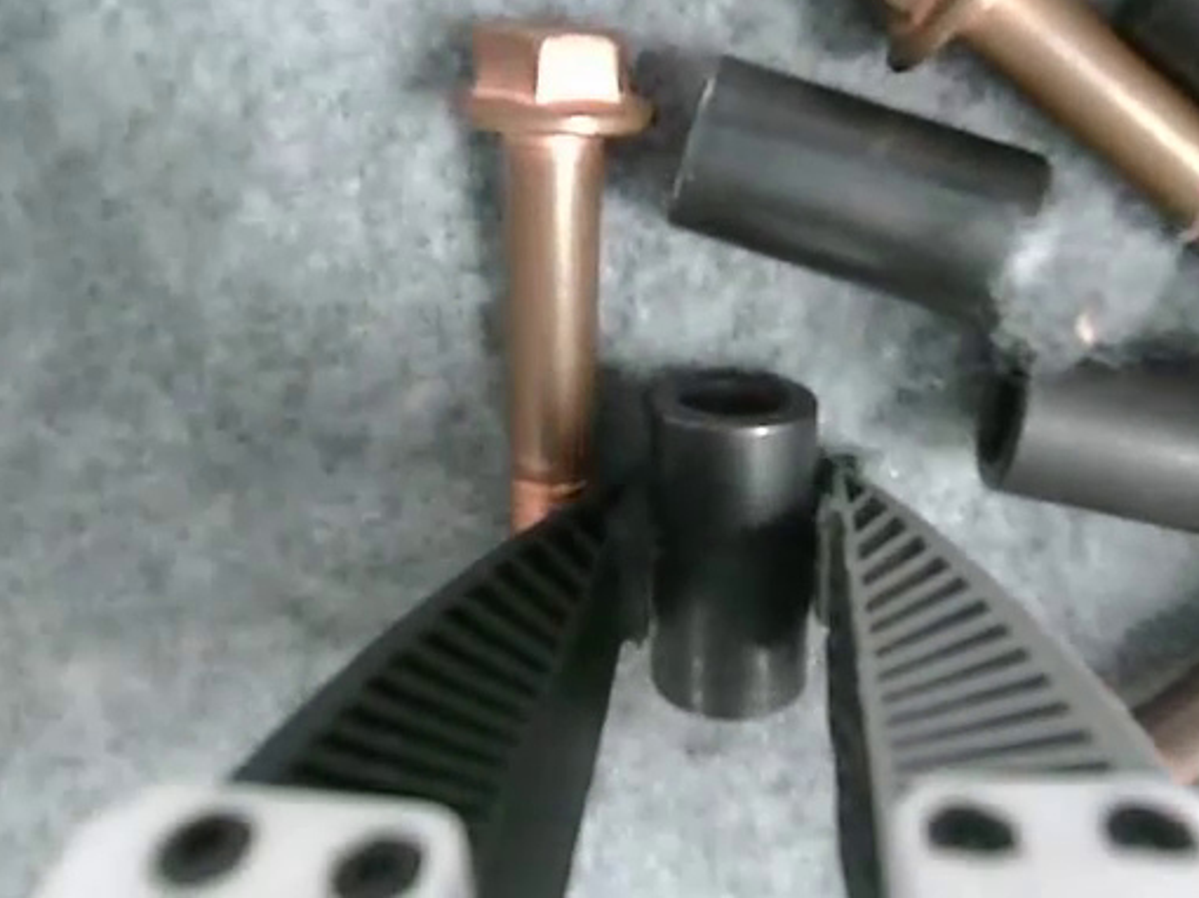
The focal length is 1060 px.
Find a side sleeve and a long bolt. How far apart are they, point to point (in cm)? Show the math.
Side sleeve: at (1186, 452), depth: about 10.2 cm
Long bolt: at (1127, 99), depth: about 9.8 cm
Gap in the image plane: about 3.4 cm
Depth gap = 10.2 - 9.8 = 0.4 cm
Distance = sqrt(gap in the image plane^2 + depth gap^2) = sqrt(3.4^2 + 0.4^2) = 3.4 cm
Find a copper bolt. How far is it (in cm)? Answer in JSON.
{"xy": [556, 273], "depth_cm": 10.9}
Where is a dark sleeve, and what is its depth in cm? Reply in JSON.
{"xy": [732, 581], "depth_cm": 10.7}
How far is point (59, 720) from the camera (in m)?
0.141
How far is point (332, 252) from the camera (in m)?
0.120
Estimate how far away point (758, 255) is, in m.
0.107
